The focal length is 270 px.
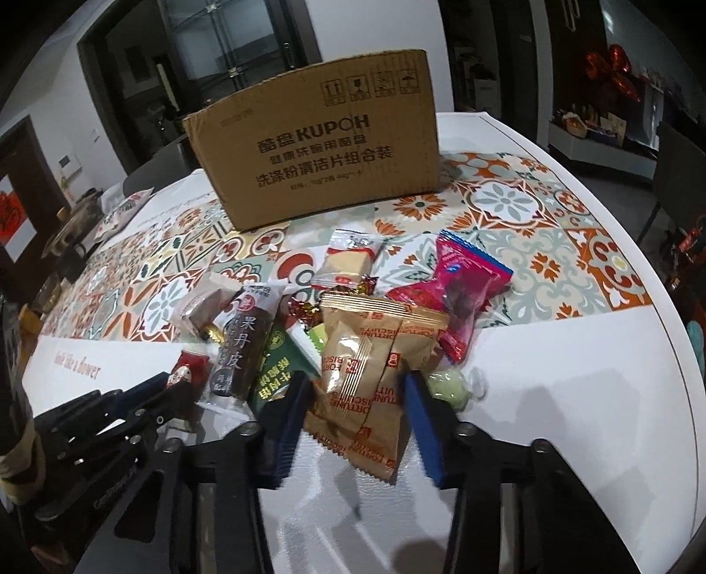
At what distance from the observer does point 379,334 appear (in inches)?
4.67

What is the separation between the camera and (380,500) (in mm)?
109

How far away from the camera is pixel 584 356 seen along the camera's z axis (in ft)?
0.413

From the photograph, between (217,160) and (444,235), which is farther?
(217,160)

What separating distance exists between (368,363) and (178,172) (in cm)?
100.1

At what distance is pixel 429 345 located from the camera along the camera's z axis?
4.62 inches

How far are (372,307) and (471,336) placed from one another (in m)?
0.072

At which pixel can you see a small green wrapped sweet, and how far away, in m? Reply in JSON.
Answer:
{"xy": [450, 387], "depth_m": 0.126}

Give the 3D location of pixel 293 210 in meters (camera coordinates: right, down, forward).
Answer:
(-0.068, -0.099, 0.272)

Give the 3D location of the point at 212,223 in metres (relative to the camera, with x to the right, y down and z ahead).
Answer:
(-0.208, -0.117, 0.342)

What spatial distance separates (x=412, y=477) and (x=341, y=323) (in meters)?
0.086

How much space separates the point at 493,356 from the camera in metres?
0.144

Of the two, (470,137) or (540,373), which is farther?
(470,137)

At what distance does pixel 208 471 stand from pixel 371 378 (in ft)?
0.244

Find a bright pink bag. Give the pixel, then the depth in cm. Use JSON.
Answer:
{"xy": [463, 287], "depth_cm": 14.6}

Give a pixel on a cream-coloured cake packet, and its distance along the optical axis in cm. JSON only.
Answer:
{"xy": [349, 261], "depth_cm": 20.5}

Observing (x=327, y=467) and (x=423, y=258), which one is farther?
(x=423, y=258)

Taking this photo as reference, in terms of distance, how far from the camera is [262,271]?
0.779ft

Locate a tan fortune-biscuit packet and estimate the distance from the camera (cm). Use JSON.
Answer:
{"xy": [369, 371], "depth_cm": 11.3}

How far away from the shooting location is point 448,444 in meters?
0.069

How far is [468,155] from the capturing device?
31.8 centimetres

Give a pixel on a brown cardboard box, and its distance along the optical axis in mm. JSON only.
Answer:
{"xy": [318, 150], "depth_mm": 220}
